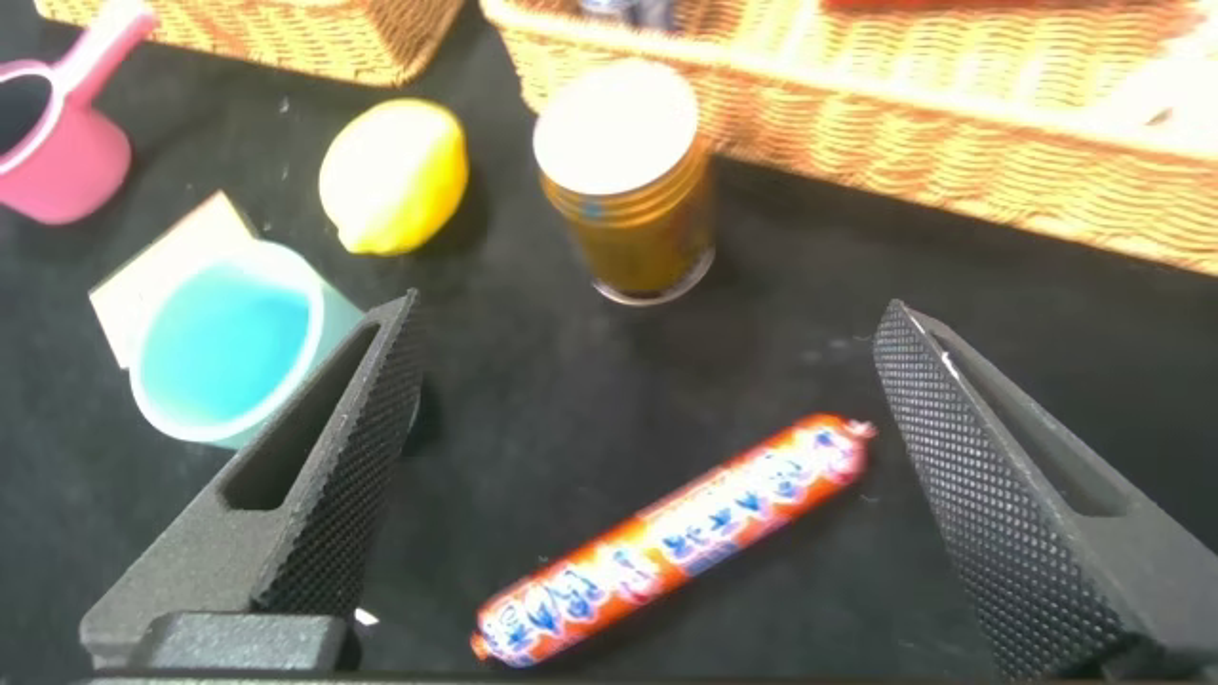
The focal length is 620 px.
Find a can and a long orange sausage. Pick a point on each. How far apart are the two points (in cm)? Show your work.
Can: at (619, 143), depth ≈ 22.6 cm
Long orange sausage: at (775, 482), depth ≈ 23.2 cm
Difference across the image ≈ 13.8 cm
Depth difference = 23.2 - 22.6 = 0.6 cm
Distance = √(difference across the image² + depth difference²) = √(13.8² + 0.6²) = 13.8 cm
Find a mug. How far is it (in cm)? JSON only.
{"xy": [252, 320], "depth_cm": 26.1}
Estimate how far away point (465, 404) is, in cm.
30.1
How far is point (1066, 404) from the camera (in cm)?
24.3
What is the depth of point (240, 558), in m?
0.073
